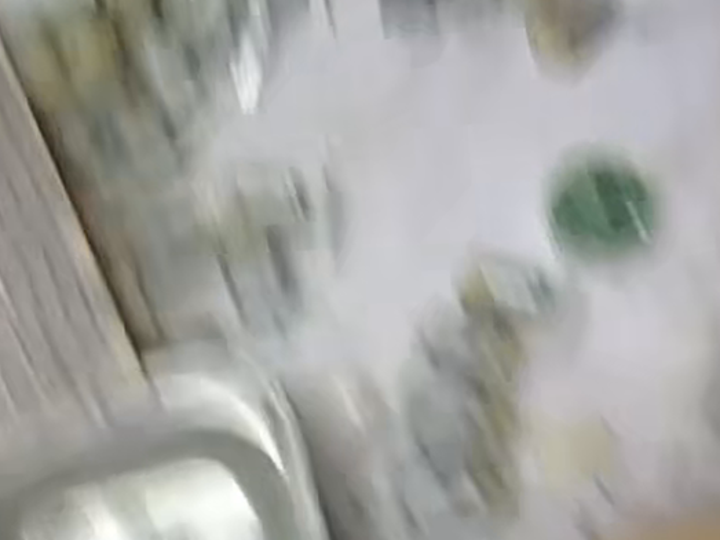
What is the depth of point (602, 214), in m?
0.34
